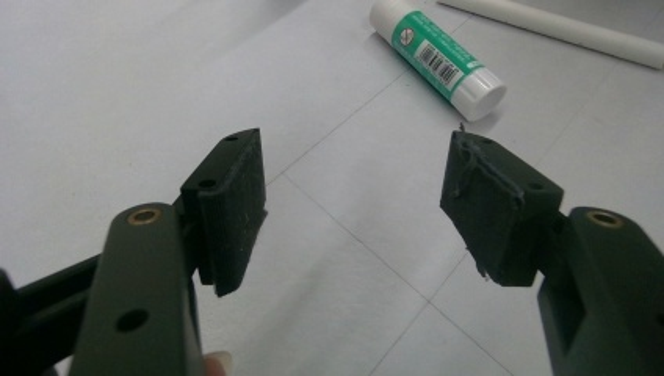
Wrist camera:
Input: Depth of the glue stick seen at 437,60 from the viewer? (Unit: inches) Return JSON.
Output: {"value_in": 7.2}
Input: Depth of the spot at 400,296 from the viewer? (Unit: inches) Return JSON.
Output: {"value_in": 5.6}
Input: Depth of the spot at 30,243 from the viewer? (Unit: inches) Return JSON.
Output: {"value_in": 6.2}
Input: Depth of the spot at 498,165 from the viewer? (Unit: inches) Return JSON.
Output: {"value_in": 3.5}
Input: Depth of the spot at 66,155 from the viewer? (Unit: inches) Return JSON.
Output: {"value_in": 7.2}
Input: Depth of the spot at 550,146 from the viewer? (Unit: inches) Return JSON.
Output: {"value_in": 7.1}
